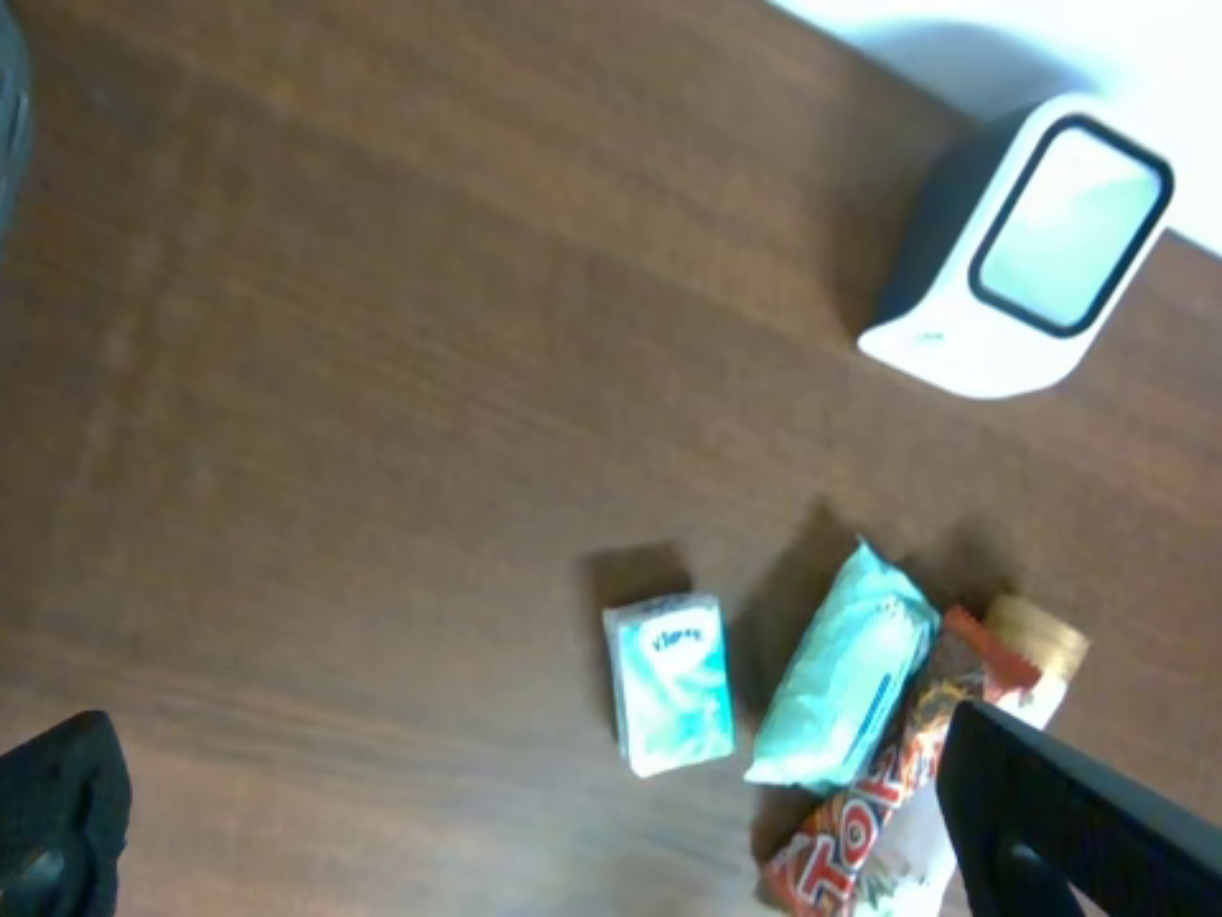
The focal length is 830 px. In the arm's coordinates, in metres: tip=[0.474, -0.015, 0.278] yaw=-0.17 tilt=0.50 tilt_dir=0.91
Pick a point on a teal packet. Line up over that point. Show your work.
Teal packet: pixel (869, 640)
Going straight down, the gripper lands at: (378, 520)
Offset right in the image ≈ 0.231 m
Offset up in the image ≈ -0.059 m
Image right, in the arm's axes = (cos(yaw), sin(yaw)) = (cos(-0.17), sin(-0.17)) = (0.986, -0.169)
Image up, in the arm's axes = (-sin(yaw), cos(yaw)) = (0.169, 0.986)
Move = offset right * image right + offset up * image up = 0.231 * (0.986, -0.169) + (-0.059) * (0.169, 0.986) = (0.218, -0.097) m
New position = tip + move = (0.474, -0.015) + (0.218, -0.097) = (0.692, -0.112) m
Distance to move = sqrt(0.218^2 + (-0.097)^2) = 0.239 m
Lined up to begin with (within 0.02 m)? 0.239 >= 0.02, so no
